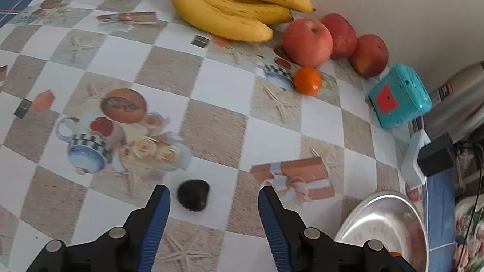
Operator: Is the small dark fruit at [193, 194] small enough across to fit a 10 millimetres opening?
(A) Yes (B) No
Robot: B
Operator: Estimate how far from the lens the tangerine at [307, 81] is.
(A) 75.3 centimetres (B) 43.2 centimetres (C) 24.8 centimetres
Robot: C
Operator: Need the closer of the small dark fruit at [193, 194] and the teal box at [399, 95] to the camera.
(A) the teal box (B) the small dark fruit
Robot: B
